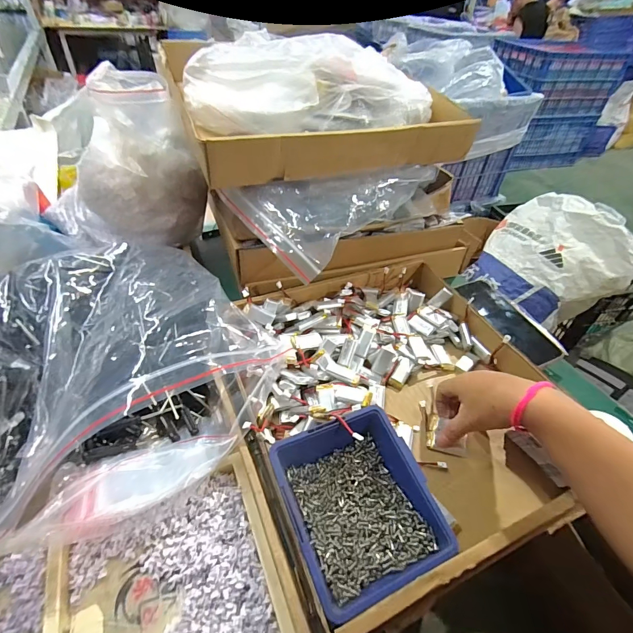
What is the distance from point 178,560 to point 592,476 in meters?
0.342

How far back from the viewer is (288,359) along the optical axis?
44.9 centimetres

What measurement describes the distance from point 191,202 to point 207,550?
17.60 inches

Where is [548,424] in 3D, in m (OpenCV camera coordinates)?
(0.192, 0.090, 0.302)

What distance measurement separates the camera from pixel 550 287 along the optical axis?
1.061m

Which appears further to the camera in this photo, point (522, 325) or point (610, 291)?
point (610, 291)

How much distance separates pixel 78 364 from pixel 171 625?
0.246 meters

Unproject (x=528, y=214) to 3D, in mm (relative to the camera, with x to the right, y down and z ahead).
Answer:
(698, -337, 1201)

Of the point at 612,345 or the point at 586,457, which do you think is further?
the point at 612,345

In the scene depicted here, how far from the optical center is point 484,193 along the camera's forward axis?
164.0 centimetres

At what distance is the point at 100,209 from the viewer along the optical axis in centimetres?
51.4

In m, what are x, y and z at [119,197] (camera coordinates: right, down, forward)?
(-0.273, -0.164, 0.503)

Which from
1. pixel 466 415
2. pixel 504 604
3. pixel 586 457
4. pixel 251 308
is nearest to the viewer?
pixel 586 457

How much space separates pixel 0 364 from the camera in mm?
354

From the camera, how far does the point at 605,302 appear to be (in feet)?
4.078

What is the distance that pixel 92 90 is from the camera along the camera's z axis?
16.59 inches

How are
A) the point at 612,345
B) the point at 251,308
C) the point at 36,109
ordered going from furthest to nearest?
1. the point at 36,109
2. the point at 612,345
3. the point at 251,308

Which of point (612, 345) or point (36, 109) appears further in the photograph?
point (36, 109)

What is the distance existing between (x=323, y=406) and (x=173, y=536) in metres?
0.185

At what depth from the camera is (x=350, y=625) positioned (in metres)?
0.257

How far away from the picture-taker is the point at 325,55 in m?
0.445

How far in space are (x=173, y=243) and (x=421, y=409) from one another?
44.4cm

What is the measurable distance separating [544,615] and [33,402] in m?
1.092
